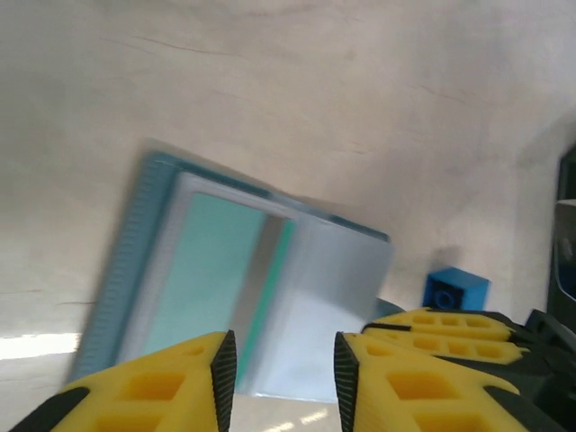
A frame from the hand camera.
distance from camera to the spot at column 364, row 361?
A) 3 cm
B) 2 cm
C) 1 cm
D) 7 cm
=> D)
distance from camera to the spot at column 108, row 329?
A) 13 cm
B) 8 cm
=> A)
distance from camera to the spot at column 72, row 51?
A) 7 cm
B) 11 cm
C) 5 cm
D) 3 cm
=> B)
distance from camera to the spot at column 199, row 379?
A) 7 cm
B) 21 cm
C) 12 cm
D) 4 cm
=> A)
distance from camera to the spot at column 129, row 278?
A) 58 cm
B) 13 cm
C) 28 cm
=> B)
